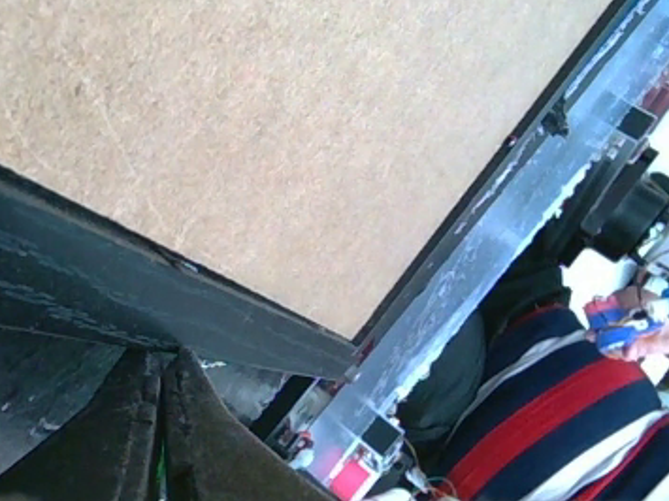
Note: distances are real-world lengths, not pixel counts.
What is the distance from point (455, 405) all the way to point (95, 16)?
1166mm

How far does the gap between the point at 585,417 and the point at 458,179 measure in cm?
94.0

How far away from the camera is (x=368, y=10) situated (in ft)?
0.455

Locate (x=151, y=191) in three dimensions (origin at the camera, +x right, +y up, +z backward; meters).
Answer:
(-0.026, 0.009, -0.114)

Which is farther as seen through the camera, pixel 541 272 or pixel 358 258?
pixel 541 272

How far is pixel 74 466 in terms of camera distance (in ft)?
0.276

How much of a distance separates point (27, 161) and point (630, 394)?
3.871 ft

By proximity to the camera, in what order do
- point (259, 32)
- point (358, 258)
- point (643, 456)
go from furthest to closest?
point (643, 456) > point (358, 258) > point (259, 32)

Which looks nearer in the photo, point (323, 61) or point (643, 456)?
point (323, 61)

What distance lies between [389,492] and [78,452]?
0.921 meters

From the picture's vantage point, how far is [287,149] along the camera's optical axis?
0.482 feet

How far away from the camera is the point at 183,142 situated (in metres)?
0.113

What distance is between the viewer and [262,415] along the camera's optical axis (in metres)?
0.337

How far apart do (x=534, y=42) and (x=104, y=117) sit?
188 millimetres

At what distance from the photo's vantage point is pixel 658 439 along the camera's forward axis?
115.0 centimetres

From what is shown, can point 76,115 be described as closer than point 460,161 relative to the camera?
Yes

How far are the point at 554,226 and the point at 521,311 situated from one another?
149 millimetres

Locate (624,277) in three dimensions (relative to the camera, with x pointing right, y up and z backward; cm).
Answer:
(41.0, -4.0, -128.3)

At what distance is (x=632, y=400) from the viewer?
1.168 m

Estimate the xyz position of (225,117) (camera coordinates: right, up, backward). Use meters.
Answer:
(-0.016, 0.020, -0.120)

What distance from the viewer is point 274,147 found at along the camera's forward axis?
5.55 inches

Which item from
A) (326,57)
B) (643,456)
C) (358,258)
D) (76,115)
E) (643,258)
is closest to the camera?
(76,115)

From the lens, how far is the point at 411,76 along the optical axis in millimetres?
180
